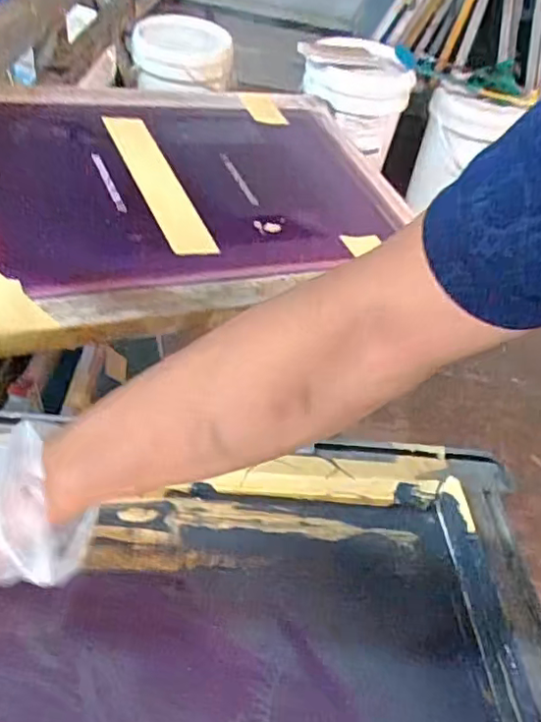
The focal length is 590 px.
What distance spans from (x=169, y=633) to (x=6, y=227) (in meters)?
0.418

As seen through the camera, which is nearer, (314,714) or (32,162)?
(314,714)

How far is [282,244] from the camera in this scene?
25.99 inches

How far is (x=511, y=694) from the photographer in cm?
36.3

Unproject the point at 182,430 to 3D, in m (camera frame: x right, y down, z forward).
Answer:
(-0.046, 0.038, 0.303)

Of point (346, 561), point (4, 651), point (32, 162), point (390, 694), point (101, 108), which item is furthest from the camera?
point (101, 108)

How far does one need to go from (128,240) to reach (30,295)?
12.9 centimetres

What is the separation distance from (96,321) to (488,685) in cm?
40.3

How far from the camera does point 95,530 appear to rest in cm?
38.4

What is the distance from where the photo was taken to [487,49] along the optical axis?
7.806 feet

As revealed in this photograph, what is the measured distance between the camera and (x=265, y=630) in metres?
0.371

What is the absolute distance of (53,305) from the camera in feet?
1.654

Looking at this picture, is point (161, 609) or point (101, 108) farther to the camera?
point (101, 108)

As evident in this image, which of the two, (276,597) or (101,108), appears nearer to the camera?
(276,597)

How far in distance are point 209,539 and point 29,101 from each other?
21.79 inches

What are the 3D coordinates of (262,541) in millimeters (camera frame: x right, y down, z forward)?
(-6, 132, 415)

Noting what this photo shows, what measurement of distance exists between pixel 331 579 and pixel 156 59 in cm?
189.2

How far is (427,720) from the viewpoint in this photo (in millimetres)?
348

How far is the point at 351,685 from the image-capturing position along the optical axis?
358mm

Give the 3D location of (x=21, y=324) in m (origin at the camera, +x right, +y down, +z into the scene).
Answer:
(-0.204, -0.027, 0.480)

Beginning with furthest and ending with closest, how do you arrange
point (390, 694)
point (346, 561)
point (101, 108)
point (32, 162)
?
point (101, 108) > point (32, 162) > point (346, 561) > point (390, 694)

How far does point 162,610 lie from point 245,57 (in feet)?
6.360

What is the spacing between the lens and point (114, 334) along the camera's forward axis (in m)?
0.518
